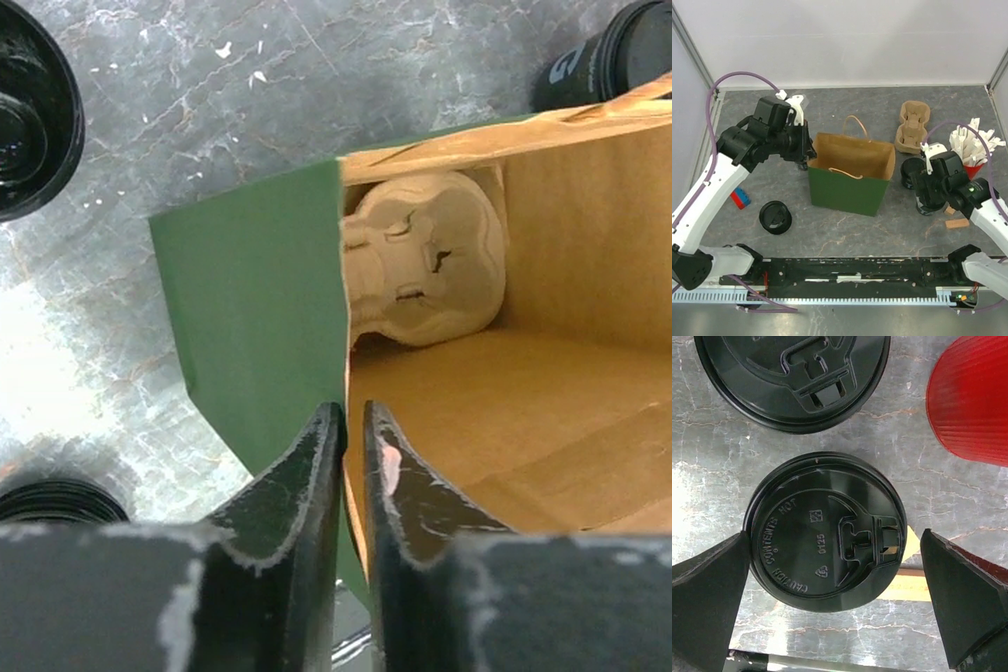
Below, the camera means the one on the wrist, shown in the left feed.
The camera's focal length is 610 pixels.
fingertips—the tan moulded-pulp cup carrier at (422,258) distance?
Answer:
around 23.5 cm
